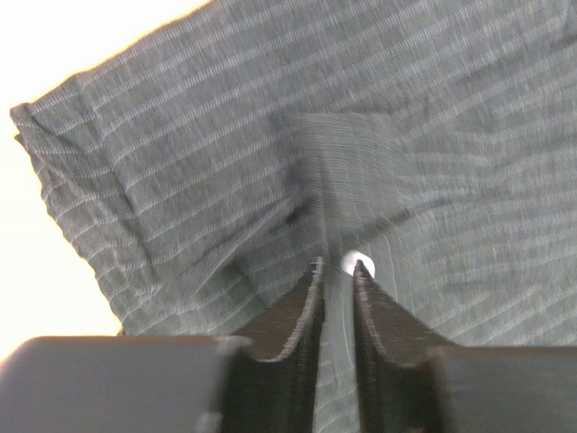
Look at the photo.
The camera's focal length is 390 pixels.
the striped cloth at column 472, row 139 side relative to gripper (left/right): Right
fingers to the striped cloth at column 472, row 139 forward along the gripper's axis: 8.0 centimetres
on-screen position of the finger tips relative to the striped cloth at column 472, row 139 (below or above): Below
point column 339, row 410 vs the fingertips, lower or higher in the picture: Lower
